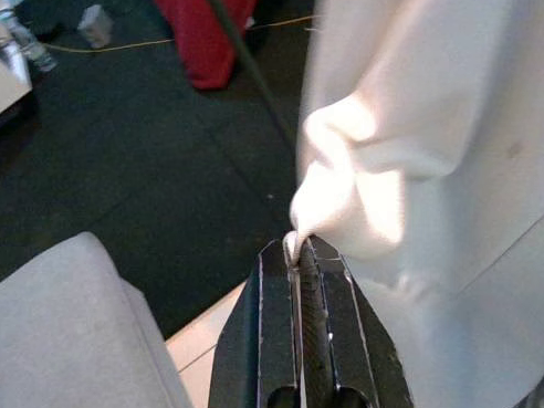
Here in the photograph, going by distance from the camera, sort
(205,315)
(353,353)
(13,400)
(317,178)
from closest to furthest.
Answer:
(353,353) < (317,178) < (13,400) < (205,315)

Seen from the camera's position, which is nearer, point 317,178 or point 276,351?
point 276,351

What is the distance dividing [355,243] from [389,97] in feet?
0.13

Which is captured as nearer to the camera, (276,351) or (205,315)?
(276,351)

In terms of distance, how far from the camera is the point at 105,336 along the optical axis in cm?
62.7

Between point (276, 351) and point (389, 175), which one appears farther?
point (389, 175)

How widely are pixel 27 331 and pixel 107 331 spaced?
0.14 m

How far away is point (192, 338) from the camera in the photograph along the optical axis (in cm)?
94.6

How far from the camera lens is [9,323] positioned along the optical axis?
0.70 meters

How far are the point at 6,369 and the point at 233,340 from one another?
715 millimetres

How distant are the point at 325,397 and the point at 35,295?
2.479 ft

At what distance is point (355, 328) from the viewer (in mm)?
76

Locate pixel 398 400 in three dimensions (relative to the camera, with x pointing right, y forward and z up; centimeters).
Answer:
(1.9, 6.7, -2.9)

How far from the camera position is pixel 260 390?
0.217 ft

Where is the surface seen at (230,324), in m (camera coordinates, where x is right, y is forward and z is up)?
(-0.007, 0.081, -0.021)

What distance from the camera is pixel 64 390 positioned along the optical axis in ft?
1.95

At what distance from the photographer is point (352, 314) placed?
0.08 m

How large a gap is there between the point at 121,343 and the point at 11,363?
175 millimetres

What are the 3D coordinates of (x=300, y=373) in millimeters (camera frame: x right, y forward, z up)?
(4, 70, -26)

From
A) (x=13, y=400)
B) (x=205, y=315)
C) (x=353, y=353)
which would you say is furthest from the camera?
(x=205, y=315)

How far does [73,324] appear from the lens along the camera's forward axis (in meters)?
0.65

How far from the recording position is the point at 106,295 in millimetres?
676

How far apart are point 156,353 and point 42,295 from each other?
0.667 feet
